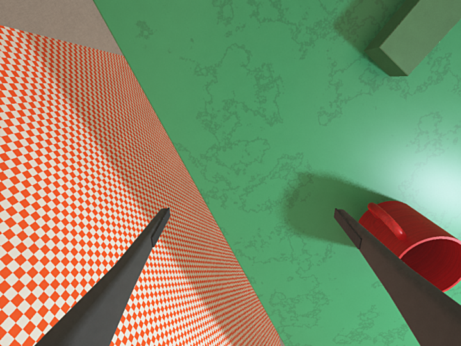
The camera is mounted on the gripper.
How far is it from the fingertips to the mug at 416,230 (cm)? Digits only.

24.4

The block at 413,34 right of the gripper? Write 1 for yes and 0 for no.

1

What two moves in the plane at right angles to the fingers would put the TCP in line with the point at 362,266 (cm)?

19.5 right; 19.5 down

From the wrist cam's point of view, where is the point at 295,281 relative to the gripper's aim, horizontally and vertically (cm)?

8.9 right; 22.5 down

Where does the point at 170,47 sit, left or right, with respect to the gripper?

left

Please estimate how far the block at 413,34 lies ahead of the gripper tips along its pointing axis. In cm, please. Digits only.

14.4

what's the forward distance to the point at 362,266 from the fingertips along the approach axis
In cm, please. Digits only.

18.4

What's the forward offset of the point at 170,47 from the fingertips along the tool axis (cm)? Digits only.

16.9

